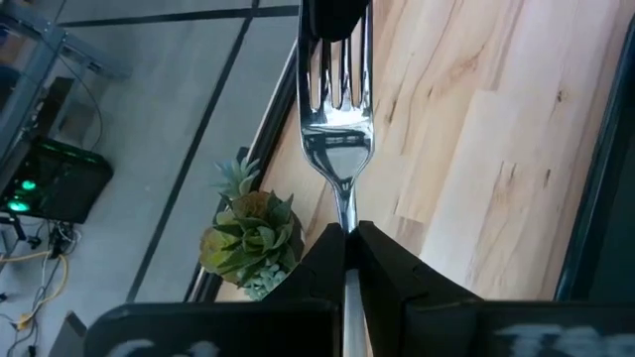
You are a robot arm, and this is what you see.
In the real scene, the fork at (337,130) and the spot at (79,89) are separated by 331.8cm, point to point.
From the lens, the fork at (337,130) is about 10.6cm away.
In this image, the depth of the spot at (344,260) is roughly 8.1cm.
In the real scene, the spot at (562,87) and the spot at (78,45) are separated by 305.6cm, point to point.
